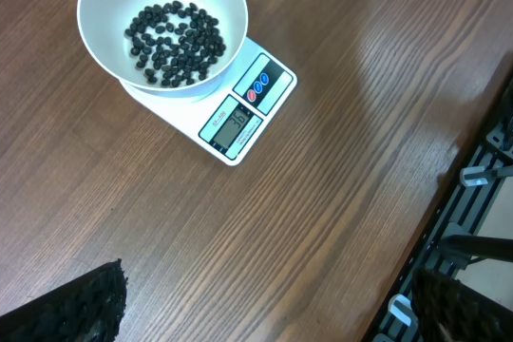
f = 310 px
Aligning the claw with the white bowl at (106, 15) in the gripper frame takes 18.4cm to the left and 7.9cm up.
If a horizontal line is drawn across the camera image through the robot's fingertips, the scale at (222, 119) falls above it.
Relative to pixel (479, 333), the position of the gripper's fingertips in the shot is higher.
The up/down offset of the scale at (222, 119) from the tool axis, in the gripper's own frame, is 3.7cm down.
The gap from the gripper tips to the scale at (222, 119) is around 31.1cm.
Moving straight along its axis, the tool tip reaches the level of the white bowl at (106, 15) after 30.3cm.
